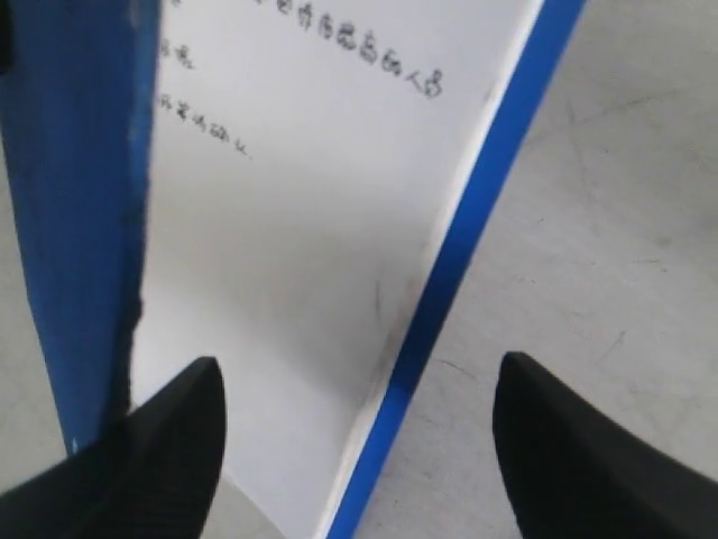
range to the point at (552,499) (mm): 69
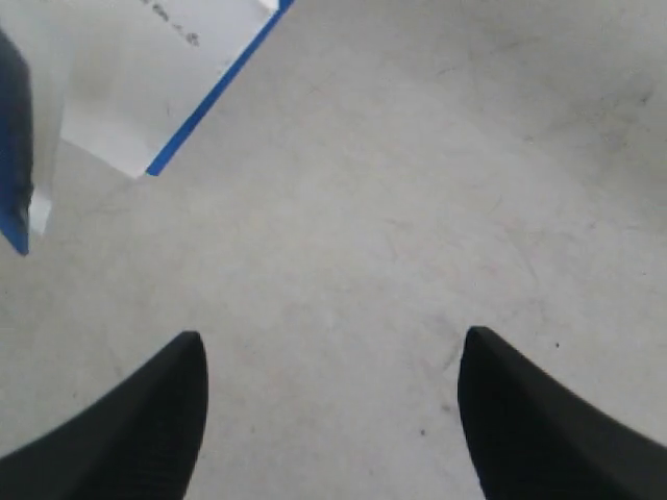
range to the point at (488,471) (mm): 74
